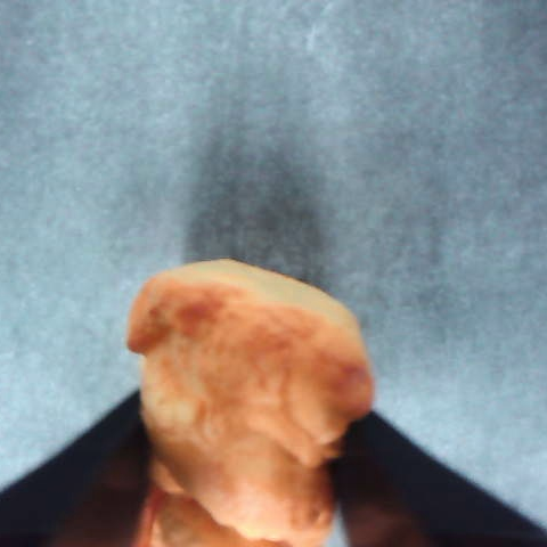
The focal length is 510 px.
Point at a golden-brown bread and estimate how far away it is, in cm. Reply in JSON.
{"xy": [258, 381], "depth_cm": 8.4}
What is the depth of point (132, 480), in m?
0.096
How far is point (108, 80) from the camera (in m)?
0.130
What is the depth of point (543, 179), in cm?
11.6
